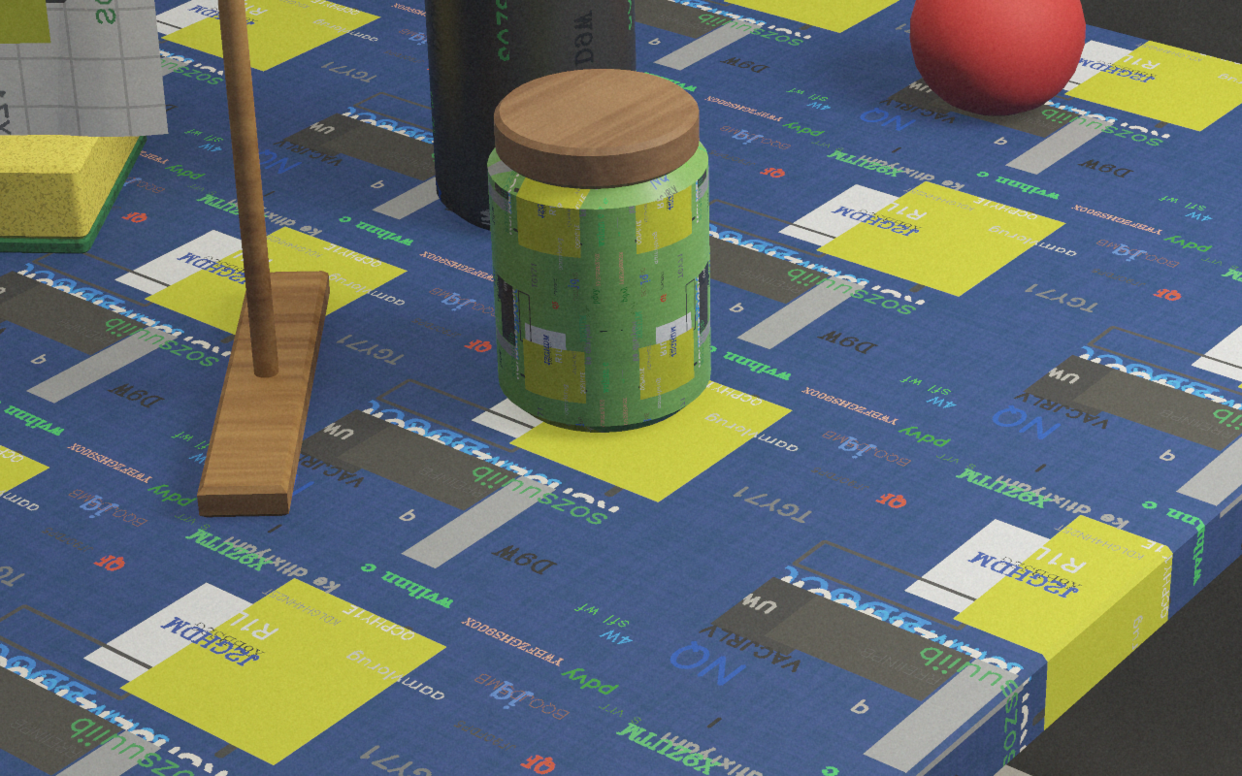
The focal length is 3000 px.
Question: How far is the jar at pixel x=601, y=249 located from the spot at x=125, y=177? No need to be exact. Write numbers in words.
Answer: Twelve inches

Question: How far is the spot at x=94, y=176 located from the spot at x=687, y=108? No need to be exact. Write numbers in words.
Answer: Eleven inches

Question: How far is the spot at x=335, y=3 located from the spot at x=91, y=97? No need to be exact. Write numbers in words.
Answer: Sixteen inches

